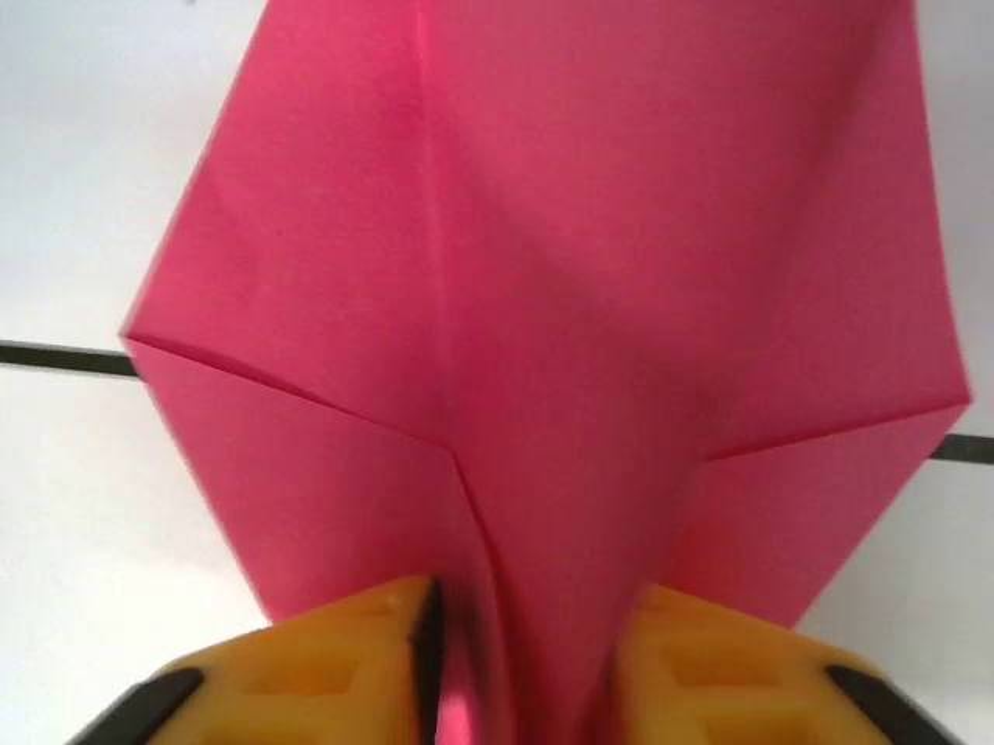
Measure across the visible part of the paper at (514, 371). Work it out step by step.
Actual size ≈ 12.0 cm
Edge pixels: (140, 371), (962, 371)
Size in pixels = 962 - 140 = 822 px
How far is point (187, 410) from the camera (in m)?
0.09
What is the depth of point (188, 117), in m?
0.10
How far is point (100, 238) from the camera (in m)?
0.10
